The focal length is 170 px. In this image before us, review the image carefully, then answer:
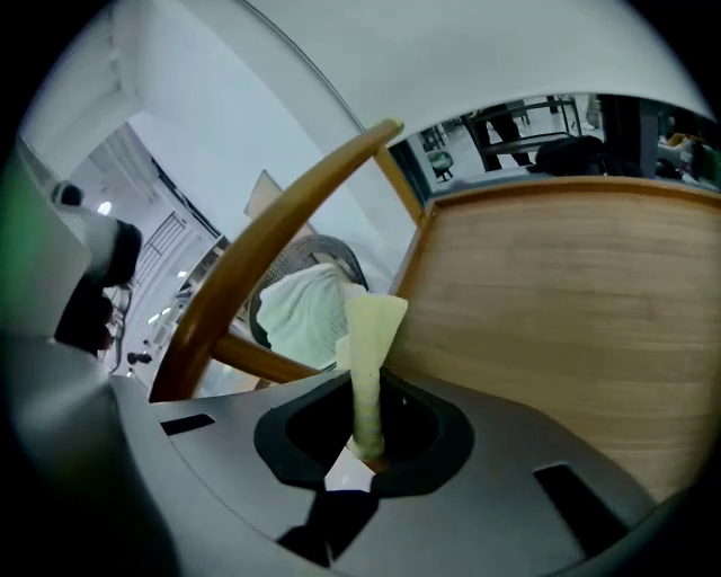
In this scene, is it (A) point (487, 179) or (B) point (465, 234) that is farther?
(A) point (487, 179)

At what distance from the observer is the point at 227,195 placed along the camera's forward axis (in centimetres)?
93.1

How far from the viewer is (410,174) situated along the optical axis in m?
0.676

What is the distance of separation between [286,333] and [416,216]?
20.48 inches

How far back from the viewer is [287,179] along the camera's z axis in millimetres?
564

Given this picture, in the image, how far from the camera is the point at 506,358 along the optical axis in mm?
88

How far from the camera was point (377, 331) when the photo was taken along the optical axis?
0.333 ft

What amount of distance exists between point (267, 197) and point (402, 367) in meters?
0.953

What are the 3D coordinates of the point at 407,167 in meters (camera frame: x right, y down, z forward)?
(0.175, -0.530, 0.658)

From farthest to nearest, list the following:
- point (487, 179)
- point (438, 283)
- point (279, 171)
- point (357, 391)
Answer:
1. point (487, 179)
2. point (279, 171)
3. point (438, 283)
4. point (357, 391)

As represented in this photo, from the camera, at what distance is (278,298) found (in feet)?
1.975

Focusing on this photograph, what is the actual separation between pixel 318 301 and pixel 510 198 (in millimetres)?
492

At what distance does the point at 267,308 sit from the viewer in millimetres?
586

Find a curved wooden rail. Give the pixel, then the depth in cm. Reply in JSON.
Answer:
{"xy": [272, 241], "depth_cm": 9.1}

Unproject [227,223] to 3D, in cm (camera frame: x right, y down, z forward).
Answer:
(-150.5, -67.4, 145.9)

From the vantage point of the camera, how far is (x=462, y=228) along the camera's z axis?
17.5 cm

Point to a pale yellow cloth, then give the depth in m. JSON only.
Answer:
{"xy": [370, 344], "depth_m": 0.099}

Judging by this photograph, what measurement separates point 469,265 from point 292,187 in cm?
16.0

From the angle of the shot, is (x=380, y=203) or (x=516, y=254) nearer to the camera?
(x=516, y=254)
